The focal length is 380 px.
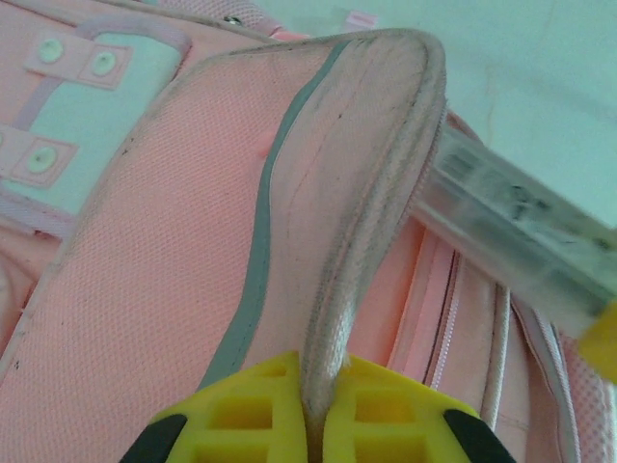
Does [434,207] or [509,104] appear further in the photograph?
[509,104]

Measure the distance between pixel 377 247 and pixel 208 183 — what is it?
98 mm

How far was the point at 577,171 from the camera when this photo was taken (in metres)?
0.30

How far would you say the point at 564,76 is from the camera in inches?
13.38

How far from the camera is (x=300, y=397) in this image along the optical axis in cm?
6.9

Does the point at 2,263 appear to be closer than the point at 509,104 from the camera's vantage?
Yes

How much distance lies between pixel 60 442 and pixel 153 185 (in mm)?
95

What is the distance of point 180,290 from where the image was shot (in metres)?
0.14

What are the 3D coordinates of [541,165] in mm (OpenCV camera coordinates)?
(186, -52, 301)

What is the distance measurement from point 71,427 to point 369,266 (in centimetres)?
11.7

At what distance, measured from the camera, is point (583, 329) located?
0.363ft

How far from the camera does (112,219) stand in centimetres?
15.0

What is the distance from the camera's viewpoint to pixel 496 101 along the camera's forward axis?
321 millimetres

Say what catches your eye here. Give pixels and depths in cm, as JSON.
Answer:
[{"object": "student bag", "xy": [145, 288], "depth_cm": 14.0}]

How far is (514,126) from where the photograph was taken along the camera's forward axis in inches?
12.32

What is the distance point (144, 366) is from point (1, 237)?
9.1cm

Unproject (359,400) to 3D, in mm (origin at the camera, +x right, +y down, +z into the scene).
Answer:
(9, 31, 70)
